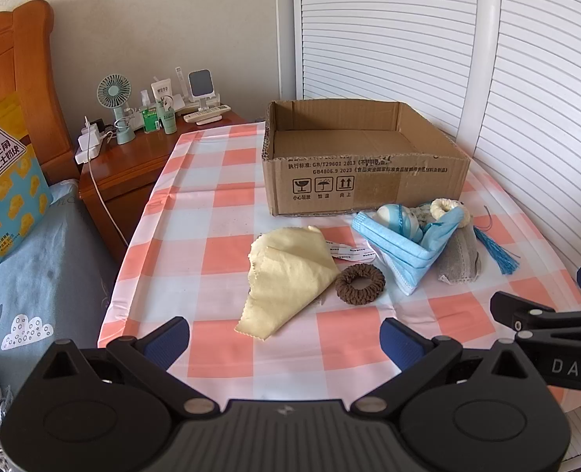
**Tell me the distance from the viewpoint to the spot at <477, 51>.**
approximately 385mm

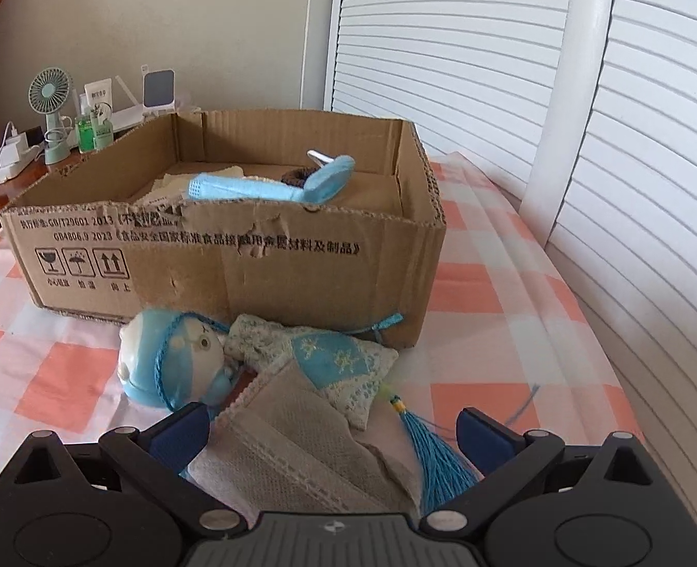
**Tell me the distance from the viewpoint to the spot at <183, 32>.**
approximately 741mm

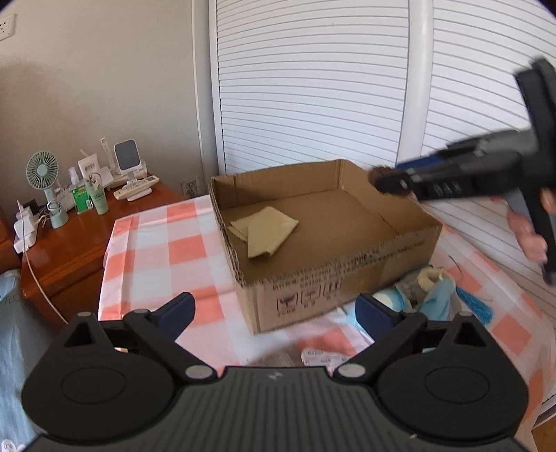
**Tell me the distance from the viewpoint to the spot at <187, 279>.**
approximately 316mm

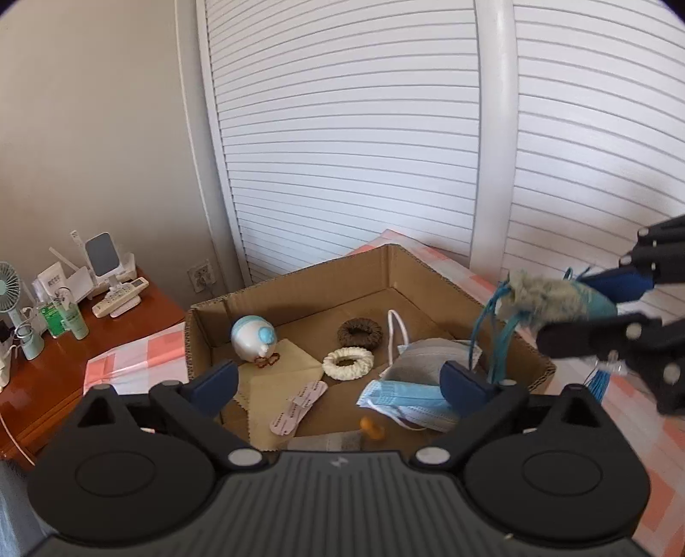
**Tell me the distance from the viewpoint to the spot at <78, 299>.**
approximately 535mm

